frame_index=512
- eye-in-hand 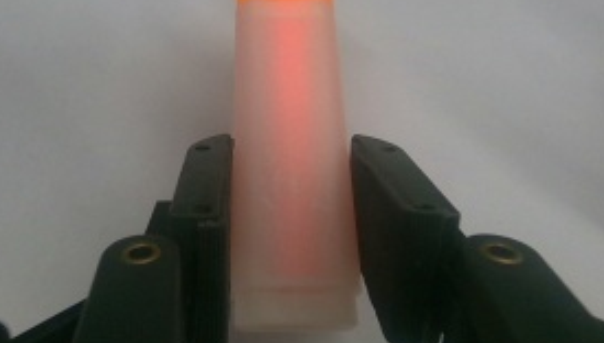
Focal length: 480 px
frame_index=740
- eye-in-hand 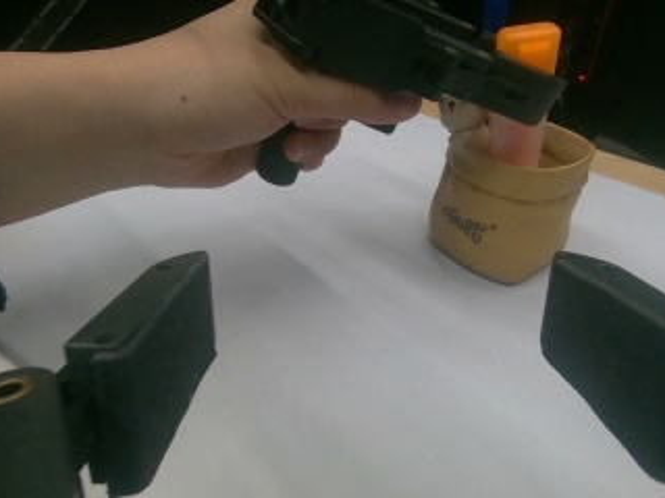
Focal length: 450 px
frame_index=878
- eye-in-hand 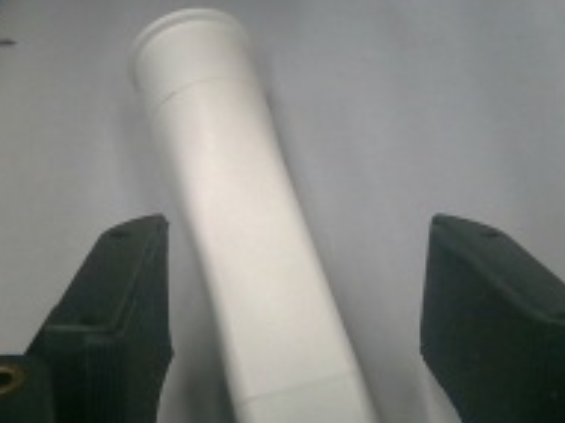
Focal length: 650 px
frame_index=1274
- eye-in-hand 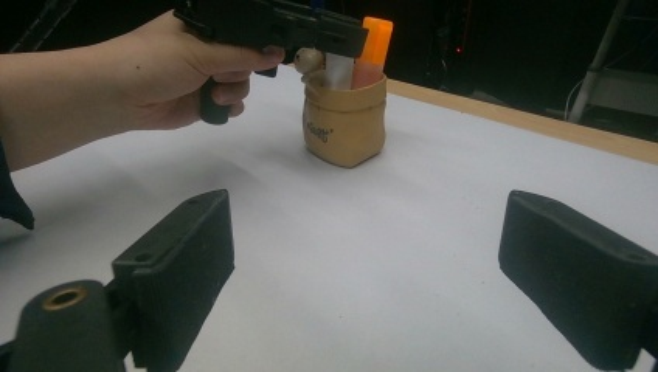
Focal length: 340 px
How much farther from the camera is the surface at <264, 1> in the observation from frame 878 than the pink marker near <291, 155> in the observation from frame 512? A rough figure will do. 86 mm.
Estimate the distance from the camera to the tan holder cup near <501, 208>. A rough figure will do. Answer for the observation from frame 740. ~243 mm.
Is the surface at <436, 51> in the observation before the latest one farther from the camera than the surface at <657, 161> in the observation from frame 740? No.
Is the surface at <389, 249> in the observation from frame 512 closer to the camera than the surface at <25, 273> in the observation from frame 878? Yes.
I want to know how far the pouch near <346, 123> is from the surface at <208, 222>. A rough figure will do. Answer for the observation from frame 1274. ~231 mm.
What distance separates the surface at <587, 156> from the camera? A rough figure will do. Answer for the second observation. ~233 mm.
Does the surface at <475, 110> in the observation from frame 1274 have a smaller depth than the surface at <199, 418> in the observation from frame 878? No.
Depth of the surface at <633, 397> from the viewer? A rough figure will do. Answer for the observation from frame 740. ~75 mm.
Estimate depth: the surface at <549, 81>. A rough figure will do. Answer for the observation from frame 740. ~196 mm.
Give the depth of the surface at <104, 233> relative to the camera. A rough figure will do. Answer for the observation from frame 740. ~318 mm.
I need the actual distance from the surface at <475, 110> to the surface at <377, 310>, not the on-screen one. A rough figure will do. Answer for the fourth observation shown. ~361 mm.
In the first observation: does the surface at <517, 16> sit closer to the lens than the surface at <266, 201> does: No.
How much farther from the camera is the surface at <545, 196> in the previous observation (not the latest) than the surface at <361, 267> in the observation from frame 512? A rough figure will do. 54 mm.
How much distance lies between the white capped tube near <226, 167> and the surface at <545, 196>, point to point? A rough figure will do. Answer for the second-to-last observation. ~76 mm.
